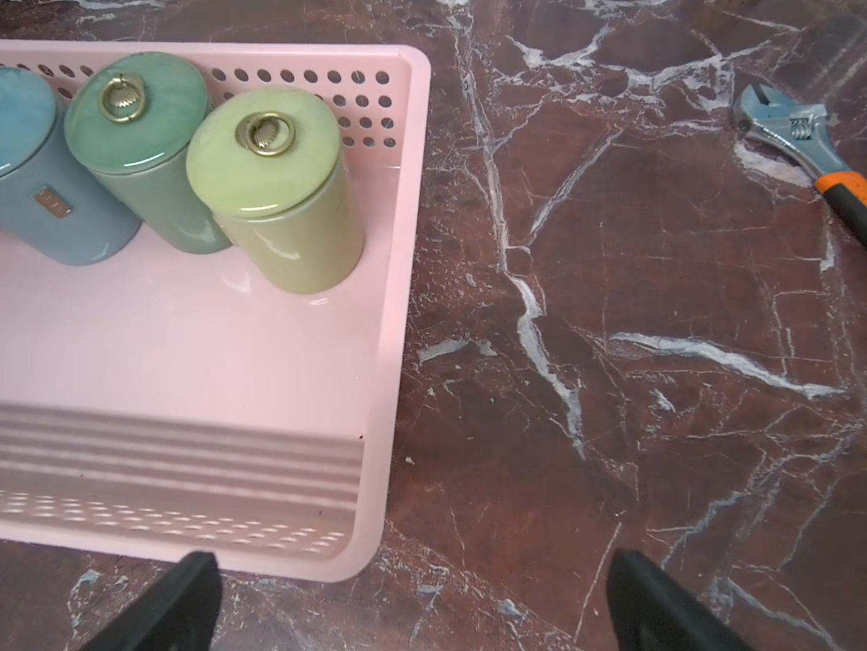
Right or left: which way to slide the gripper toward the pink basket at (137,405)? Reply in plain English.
For the pink basket, it's left.
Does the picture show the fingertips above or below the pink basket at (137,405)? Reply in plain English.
In the picture, the fingertips are below the pink basket at (137,405).
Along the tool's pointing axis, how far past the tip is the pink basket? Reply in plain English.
Estimated 15.1 centimetres.
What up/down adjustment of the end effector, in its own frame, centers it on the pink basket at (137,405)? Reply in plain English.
Go 6.4 centimetres down.
